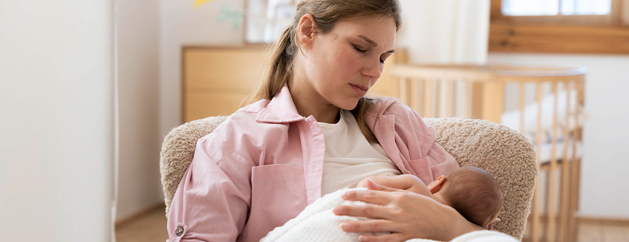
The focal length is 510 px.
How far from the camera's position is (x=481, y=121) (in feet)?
4.39

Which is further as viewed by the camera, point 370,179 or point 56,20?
point 56,20

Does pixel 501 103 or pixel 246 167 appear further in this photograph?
pixel 501 103

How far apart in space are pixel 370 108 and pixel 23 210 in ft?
4.10

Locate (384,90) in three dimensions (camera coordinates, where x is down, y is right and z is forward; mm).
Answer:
(-169, 392, 2867)

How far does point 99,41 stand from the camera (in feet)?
6.95

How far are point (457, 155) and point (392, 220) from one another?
431mm

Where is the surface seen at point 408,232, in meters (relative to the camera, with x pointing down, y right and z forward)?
(0.21, 0.17, 0.94)

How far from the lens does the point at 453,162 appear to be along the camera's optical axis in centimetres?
127

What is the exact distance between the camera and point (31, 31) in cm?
170

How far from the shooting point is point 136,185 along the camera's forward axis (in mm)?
3078

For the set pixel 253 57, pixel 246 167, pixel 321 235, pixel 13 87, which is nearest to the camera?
pixel 321 235

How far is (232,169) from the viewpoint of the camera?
3.46 feet

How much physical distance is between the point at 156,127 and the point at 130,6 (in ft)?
2.66

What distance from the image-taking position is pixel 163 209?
10.7 feet

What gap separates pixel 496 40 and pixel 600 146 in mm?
889

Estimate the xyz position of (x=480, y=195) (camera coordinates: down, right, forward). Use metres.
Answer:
(0.16, 0.34, 1.06)

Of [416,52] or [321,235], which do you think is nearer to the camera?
[321,235]

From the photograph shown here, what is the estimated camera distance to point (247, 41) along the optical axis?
10.4ft

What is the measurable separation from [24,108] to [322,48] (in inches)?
44.0

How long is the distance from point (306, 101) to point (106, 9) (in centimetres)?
129

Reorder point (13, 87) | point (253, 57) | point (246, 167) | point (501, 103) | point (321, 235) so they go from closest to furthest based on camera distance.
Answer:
point (321, 235), point (246, 167), point (13, 87), point (501, 103), point (253, 57)

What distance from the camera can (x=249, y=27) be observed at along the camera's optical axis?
10.4 feet
